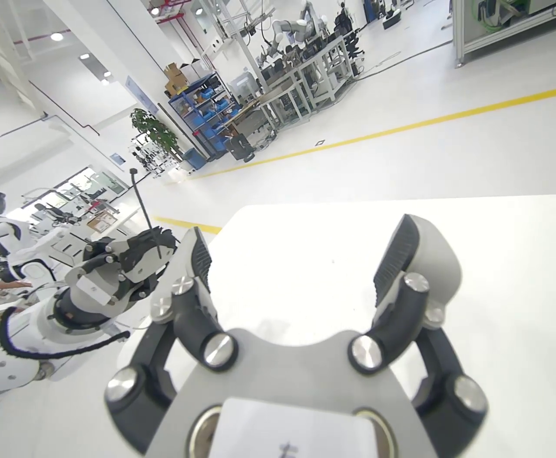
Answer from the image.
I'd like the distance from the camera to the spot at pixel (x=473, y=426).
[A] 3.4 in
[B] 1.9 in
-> [B] 1.9 in
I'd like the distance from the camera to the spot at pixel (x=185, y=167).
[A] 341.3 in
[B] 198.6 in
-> [B] 198.6 in
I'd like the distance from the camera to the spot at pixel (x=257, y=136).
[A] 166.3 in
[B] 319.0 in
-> [A] 166.3 in
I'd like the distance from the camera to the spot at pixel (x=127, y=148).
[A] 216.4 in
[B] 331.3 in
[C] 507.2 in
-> [A] 216.4 in
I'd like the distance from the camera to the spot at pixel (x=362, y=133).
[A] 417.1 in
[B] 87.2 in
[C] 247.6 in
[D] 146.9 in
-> [B] 87.2 in
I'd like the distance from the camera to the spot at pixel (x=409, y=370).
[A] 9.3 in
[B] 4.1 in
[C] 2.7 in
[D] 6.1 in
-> [A] 9.3 in
